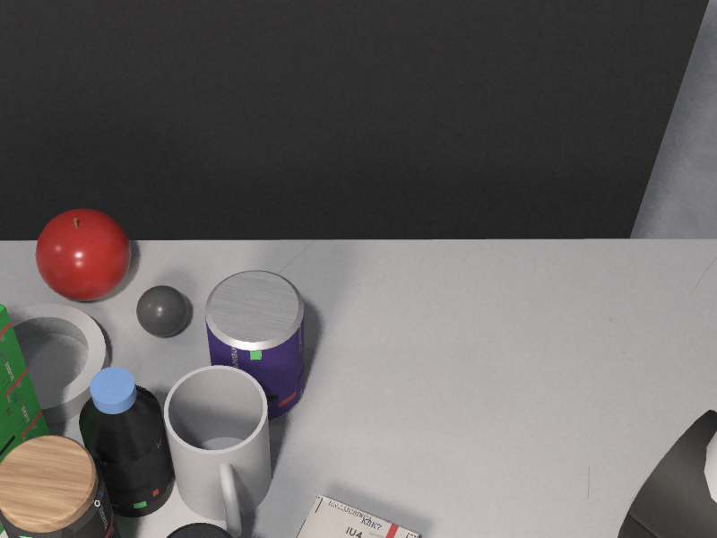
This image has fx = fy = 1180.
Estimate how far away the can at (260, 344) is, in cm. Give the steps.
Actual size ≈ 7.1 cm
Edges: (209, 346), (304, 344)
Size in the image = √((304 − 209)² + (346 − 344)²) = 95 px
Distance = focal length × actual size / size in the image = 1180 × 7.1 / 95 = 88.2 cm
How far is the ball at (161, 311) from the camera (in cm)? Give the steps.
Actual size ≈ 4.2 cm
Edges: (144, 329), (180, 292)
Size in the image = √((180 − 144)² + (329 − 292)²) = 52 px
Distance = focal length × actual size / size in the image = 1180 × 4.2 / 52 = 95.3 cm
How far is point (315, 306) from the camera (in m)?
1.021
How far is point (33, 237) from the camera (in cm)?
144.7
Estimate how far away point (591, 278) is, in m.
1.049
